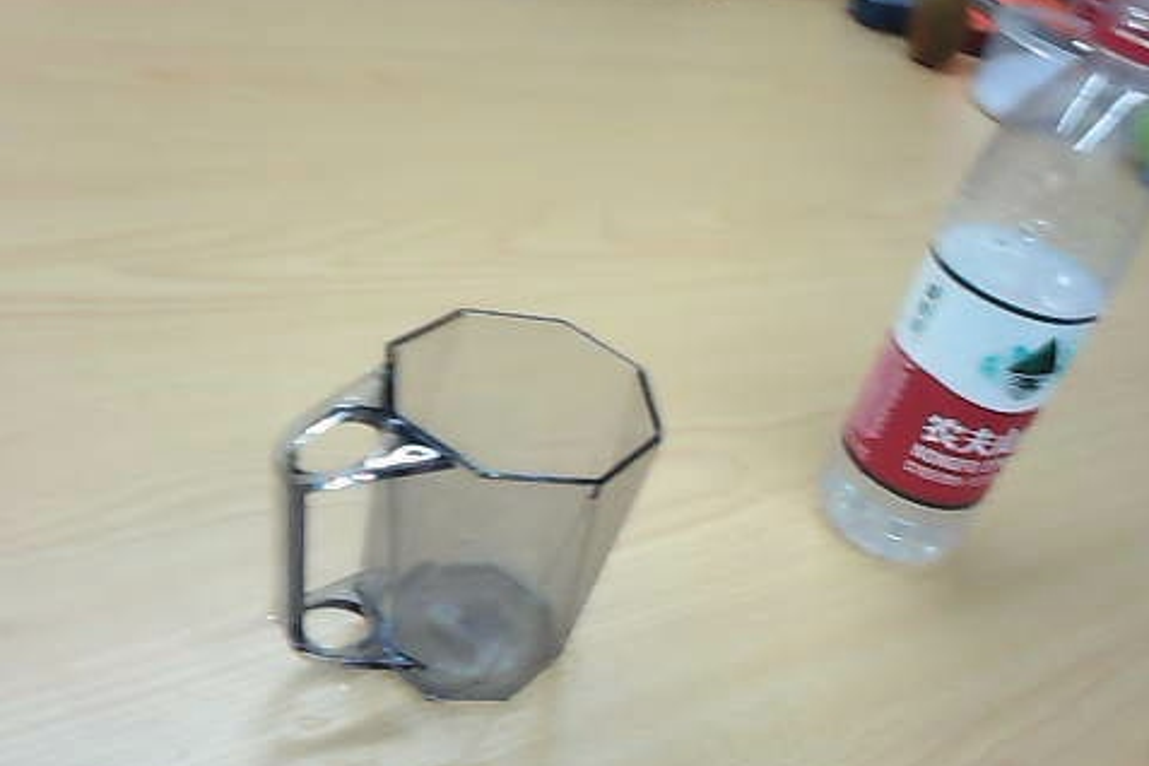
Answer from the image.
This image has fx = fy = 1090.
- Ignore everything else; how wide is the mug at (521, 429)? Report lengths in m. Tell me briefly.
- The real-world width of the mug at (521, 429) is close to 0.100m.
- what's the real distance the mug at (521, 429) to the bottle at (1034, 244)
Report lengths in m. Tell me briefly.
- From the mug at (521, 429) to the bottle at (1034, 244) it is 0.189m.
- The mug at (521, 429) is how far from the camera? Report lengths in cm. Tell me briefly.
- From the lens, the mug at (521, 429) is about 35.4cm away.
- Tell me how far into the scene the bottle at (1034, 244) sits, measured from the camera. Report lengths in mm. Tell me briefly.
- The camera sees the bottle at (1034, 244) at a depth of 382mm.
